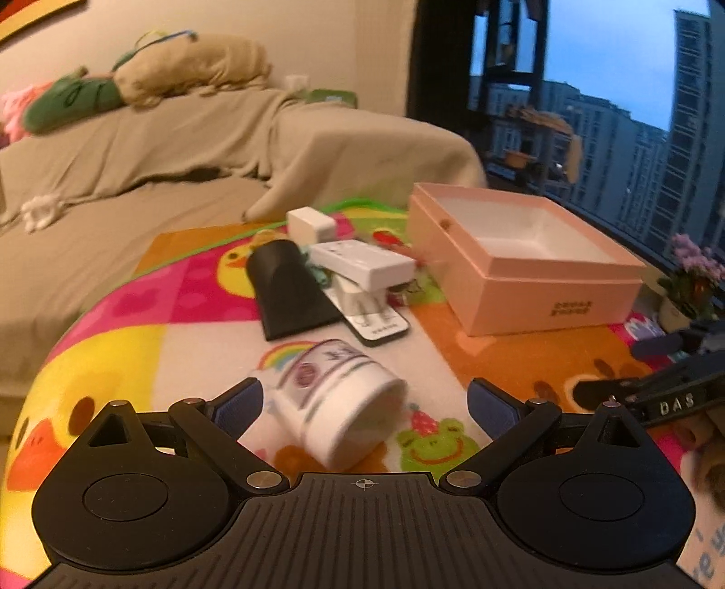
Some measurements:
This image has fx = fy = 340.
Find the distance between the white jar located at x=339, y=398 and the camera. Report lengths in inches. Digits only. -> 5
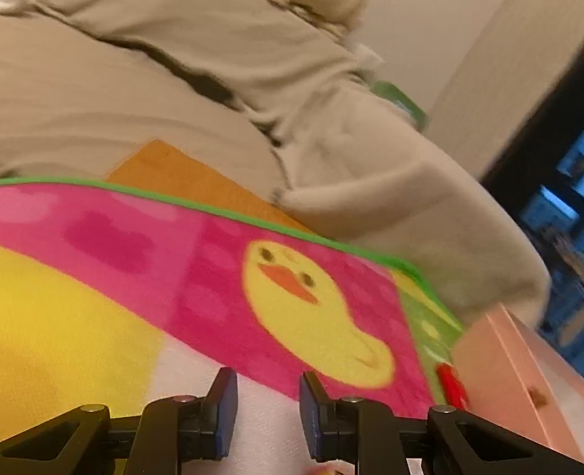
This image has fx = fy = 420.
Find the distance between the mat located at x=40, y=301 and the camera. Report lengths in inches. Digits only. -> 5
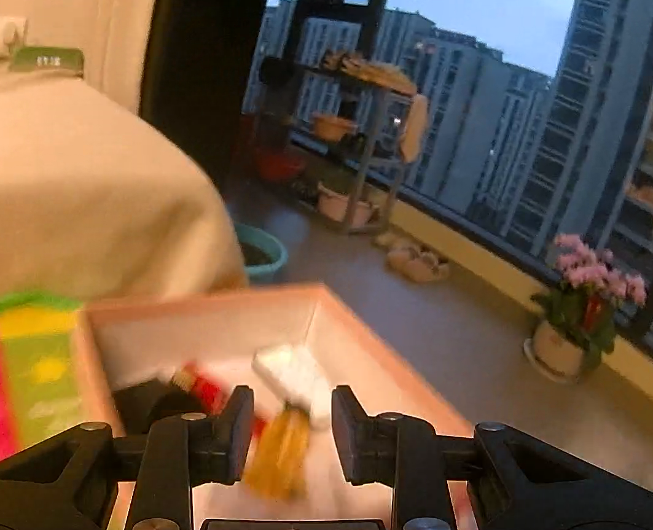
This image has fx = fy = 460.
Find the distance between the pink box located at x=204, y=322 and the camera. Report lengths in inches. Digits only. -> 13
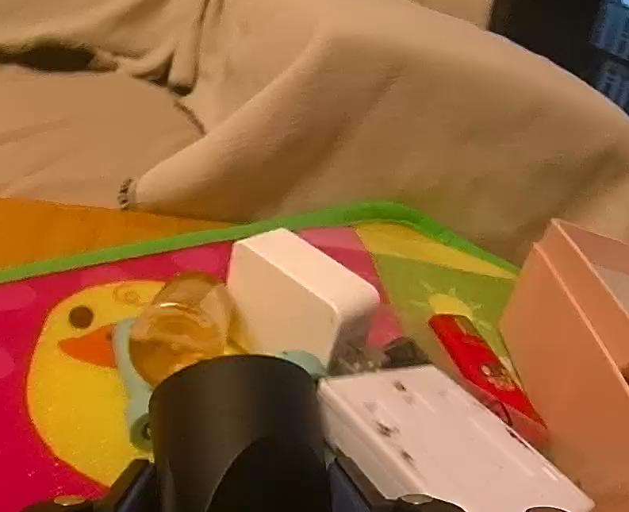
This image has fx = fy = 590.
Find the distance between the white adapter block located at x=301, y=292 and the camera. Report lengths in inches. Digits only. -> 8
